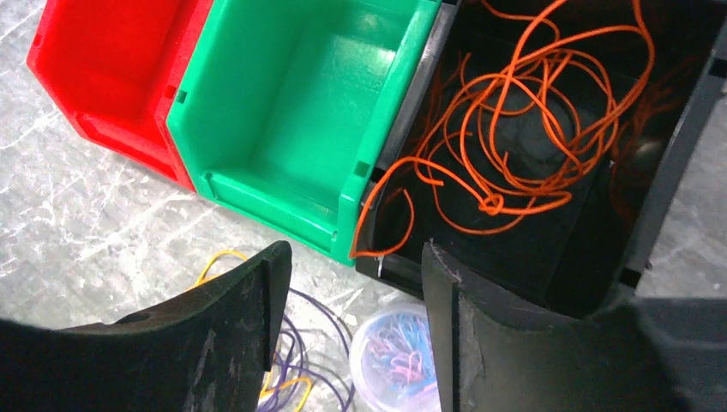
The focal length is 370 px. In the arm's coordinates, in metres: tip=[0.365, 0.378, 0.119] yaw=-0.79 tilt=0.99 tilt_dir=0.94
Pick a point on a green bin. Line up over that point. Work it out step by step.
Green bin: pixel (301, 68)
Where the gripper would land: (385, 248)
Gap right in the picture ~ -0.069 m
Gap up in the picture ~ 0.129 m
Picture right, in the arm's axes = (cos(yaw), sin(yaw)) = (cos(-0.79), sin(-0.79)) = (0.704, -0.710)
Picture up, in the arm's axes = (-sin(yaw), cos(yaw)) = (0.710, 0.704)
Move = gap right * picture right + gap up * picture up = -0.069 * (0.704, -0.710) + 0.129 * (0.710, 0.704) = (0.043, 0.140) m
Goal = tip + move = (0.365, 0.378) + (0.043, 0.140) = (0.408, 0.518) m
Length of the move = sqrt(0.043**2 + 0.140**2) = 0.146 m
Lined up before moving (within 0.02 m)? 0.146 >= 0.02, so no
